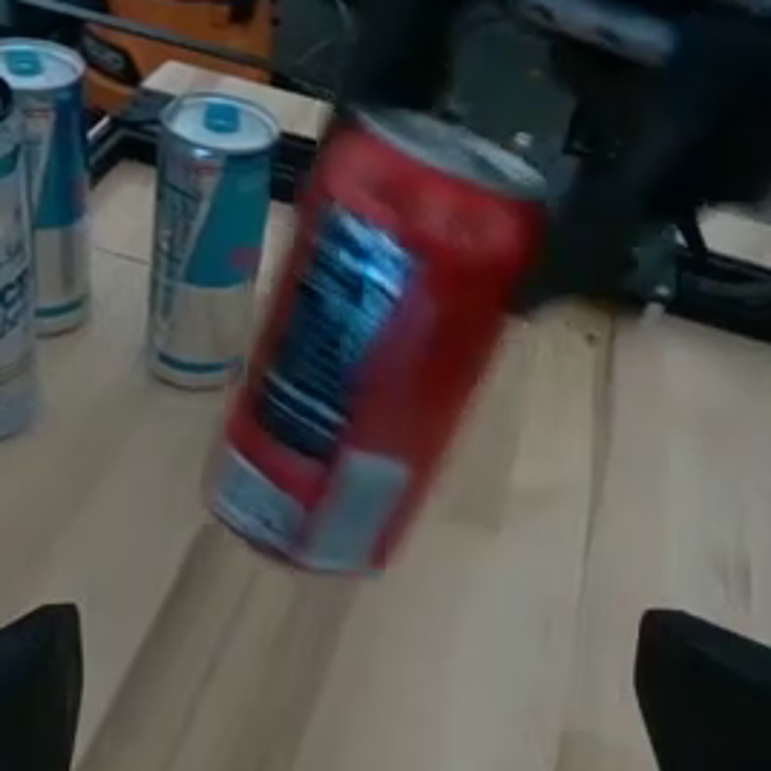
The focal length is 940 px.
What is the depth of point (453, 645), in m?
0.453
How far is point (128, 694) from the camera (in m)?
0.408
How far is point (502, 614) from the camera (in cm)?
47.2
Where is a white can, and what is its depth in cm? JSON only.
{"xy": [41, 67], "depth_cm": 41.4}
